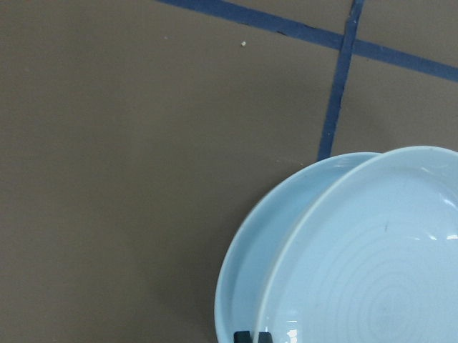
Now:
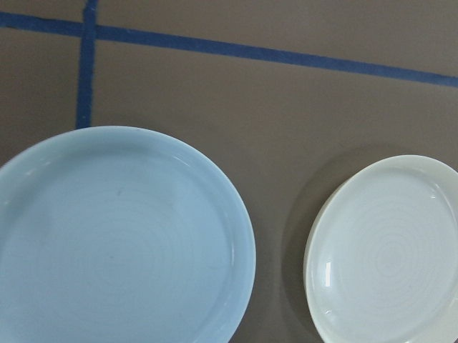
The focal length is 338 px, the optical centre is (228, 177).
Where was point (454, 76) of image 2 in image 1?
out of view
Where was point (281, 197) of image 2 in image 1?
out of view
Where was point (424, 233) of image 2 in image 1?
out of view
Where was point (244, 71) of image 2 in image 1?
out of view
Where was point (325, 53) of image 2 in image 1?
out of view
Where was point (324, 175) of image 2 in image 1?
out of view
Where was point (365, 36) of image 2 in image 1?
out of view
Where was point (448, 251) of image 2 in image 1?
out of view
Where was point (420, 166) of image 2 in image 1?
out of view
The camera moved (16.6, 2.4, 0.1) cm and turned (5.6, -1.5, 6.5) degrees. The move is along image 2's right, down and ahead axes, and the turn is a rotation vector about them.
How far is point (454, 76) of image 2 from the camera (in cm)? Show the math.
In image 1: out of view, so can't triangulate
Depth by eye ≈ 30.1 cm
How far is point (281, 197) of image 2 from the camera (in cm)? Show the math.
In image 1: out of view, so can't triangulate
Depth by eye ≈ 26.1 cm
